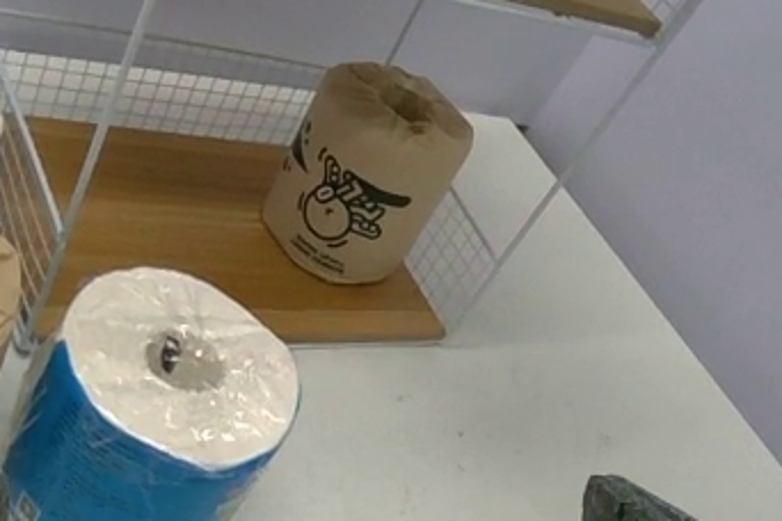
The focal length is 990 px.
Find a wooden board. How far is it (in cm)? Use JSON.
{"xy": [174, 199], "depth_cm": 65.1}
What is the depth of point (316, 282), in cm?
65.9
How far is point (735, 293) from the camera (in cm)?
86.2
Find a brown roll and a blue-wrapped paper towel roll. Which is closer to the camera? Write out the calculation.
Brown roll: pixel (385, 138), depth ≈ 59.3 cm
Blue-wrapped paper towel roll: pixel (161, 387), depth ≈ 40.9 cm
Compare the depths: 40.9 < 59.3
Answer: blue-wrapped paper towel roll
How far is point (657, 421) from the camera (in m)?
0.754
